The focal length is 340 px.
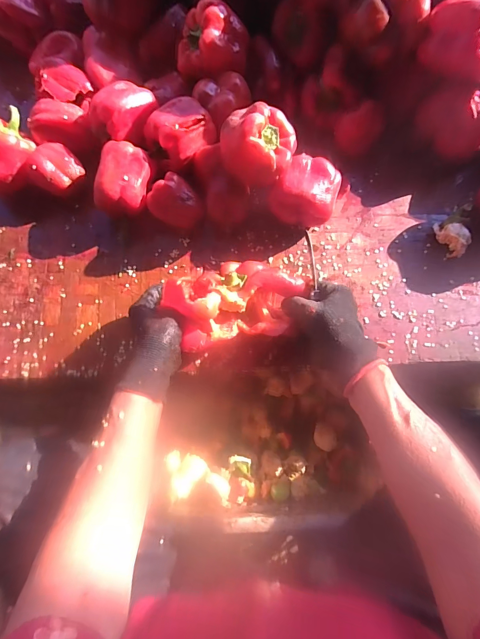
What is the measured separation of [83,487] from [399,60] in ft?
2.015

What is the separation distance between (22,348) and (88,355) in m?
0.094

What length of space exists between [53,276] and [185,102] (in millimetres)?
301

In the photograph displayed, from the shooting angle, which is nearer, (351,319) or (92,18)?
(351,319)

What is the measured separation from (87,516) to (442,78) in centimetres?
63.3

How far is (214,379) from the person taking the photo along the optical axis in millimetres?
640

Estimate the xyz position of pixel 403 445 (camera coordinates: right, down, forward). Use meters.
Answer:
(0.143, 0.111, 0.301)

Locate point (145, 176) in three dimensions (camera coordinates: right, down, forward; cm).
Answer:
(-12.7, -19.2, 46.1)

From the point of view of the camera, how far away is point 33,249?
499 millimetres

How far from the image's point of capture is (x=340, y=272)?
0.471 metres

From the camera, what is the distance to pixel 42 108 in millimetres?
485

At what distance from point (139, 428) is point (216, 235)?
0.285 m

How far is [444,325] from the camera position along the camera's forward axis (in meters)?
0.445

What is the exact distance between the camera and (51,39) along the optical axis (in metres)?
0.540

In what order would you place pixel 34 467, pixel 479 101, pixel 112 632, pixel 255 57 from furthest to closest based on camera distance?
pixel 255 57
pixel 479 101
pixel 34 467
pixel 112 632

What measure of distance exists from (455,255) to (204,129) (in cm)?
37.4

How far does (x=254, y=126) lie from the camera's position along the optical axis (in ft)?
1.276

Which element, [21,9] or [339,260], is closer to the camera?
[339,260]

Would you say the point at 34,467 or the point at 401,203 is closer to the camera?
the point at 34,467

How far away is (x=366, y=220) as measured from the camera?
49.0 centimetres

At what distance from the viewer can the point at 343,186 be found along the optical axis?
49.5 centimetres

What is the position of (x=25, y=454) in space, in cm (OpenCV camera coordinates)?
(-23.1, 14.6, 37.0)

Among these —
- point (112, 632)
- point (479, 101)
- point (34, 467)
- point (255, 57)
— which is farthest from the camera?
point (255, 57)
